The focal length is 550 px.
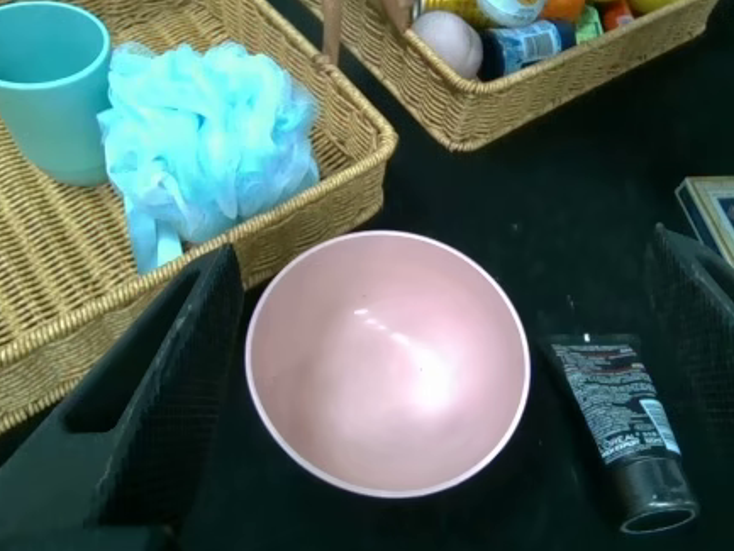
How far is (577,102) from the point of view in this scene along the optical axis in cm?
50.8

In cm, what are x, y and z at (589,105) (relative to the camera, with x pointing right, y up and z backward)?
(21.1, 16.1, -50.6)

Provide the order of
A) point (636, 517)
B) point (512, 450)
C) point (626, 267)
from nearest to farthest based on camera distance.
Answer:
point (636, 517), point (512, 450), point (626, 267)

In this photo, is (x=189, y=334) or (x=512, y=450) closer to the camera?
(x=189, y=334)

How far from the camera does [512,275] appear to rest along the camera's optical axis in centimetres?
40.0

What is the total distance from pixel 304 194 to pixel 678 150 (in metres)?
0.365

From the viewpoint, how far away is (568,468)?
1.086ft

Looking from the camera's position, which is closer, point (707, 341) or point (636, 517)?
point (707, 341)

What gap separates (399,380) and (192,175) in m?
0.170

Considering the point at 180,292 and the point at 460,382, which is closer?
the point at 180,292

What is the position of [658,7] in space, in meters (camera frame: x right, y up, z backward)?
(0.303, 0.278, -0.545)

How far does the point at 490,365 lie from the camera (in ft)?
1.037

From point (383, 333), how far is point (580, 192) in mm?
222

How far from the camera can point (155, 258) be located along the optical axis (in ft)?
1.136

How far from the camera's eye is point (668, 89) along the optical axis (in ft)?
1.742

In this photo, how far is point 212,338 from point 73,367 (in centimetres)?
24.8

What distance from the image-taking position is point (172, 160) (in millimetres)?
301

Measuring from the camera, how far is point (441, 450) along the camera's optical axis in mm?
300

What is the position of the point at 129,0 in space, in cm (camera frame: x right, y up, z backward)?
(-20.1, 23.3, -47.3)

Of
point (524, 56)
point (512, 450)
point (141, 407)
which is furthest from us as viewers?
point (524, 56)

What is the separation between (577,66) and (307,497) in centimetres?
40.9

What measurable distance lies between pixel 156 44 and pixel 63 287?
0.775 ft

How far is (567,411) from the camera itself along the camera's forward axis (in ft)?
1.137
